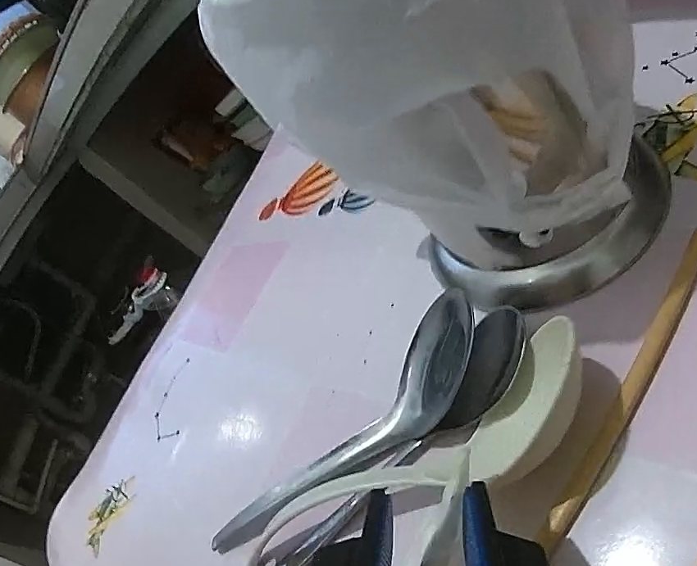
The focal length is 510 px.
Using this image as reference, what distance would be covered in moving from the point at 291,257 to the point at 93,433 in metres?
1.434

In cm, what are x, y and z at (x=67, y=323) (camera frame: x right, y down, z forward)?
(-85.7, 8.3, 136.3)

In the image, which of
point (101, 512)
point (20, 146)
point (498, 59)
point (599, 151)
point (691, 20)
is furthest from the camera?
point (20, 146)

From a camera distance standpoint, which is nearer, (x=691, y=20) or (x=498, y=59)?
(x=498, y=59)

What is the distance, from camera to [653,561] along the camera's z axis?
0.105 metres

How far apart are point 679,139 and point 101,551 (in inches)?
17.07

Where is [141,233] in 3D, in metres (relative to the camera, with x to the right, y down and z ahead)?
(-0.658, -0.180, 1.512)

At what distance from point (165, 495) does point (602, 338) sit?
0.877 ft

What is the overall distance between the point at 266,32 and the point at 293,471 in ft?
0.606

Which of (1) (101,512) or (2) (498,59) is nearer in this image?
(2) (498,59)

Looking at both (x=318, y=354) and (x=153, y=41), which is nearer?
(x=318, y=354)

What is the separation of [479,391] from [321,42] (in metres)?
0.114

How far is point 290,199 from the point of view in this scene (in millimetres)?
414

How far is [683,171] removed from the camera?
0.179 metres

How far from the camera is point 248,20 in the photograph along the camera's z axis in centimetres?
11.5

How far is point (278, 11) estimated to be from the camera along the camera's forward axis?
4.25 inches

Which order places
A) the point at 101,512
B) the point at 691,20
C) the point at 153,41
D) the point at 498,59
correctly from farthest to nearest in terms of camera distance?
the point at 153,41 > the point at 101,512 > the point at 691,20 > the point at 498,59

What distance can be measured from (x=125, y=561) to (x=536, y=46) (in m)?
0.345

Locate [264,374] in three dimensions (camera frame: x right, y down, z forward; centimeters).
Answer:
(-4.9, 5.2, 28.8)

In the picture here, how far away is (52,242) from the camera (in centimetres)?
128.7

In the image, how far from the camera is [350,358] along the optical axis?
24.4 centimetres

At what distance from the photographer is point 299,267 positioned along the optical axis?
0.335 metres

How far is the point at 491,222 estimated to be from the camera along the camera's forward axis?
155 mm
